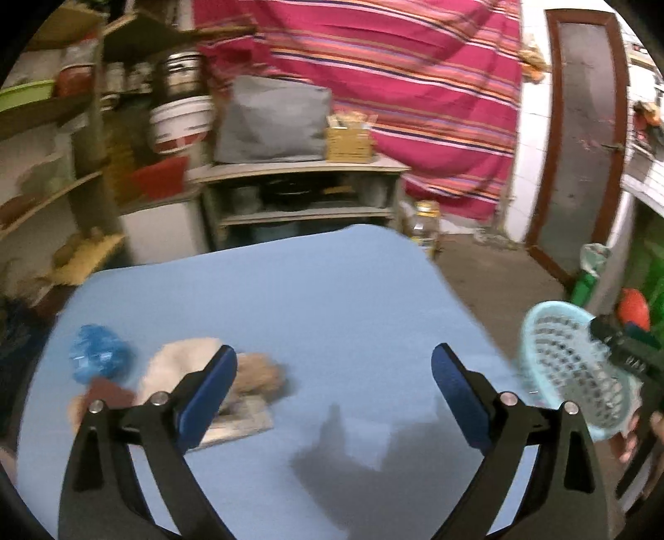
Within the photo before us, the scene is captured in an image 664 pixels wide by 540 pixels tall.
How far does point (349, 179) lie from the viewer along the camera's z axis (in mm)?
1029

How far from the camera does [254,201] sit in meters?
0.97

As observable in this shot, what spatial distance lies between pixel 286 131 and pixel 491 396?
973 mm

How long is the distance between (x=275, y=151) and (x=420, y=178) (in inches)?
32.42

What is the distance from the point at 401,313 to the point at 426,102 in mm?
1248

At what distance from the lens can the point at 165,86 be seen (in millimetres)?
668

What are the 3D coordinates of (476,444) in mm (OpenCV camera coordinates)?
(48, 57, 61)

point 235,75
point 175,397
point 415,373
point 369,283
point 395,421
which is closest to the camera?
point 175,397

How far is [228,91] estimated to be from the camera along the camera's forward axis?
933mm

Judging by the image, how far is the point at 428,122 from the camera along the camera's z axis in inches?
43.89

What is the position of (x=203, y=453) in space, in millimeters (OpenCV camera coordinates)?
(-120, 167, 170)

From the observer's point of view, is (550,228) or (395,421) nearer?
(395,421)

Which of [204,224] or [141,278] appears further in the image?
[204,224]

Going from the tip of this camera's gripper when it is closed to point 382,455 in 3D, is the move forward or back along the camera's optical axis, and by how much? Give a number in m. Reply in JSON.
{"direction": "forward", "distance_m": 0.049}

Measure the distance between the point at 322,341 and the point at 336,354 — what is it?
0.081ft

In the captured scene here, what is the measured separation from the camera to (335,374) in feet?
0.83

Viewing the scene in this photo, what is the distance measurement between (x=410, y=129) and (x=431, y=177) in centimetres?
30.8

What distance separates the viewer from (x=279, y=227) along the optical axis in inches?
41.59

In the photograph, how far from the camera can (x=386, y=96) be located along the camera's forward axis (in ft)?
3.36

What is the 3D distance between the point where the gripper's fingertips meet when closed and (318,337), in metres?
0.17

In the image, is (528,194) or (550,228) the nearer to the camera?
(550,228)

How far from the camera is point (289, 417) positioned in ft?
0.70

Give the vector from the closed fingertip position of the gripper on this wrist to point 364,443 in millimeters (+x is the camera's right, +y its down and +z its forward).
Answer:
(29, 117, 59)

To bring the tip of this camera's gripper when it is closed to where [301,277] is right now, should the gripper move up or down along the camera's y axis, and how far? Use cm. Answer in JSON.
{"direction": "up", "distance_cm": 2.8}

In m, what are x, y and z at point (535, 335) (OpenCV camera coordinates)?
(0.342, 0.104, 0.321)

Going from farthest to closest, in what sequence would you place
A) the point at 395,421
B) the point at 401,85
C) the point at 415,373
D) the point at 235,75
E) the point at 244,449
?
the point at 401,85 > the point at 235,75 > the point at 415,373 > the point at 395,421 > the point at 244,449

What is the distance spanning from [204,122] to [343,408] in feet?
3.78
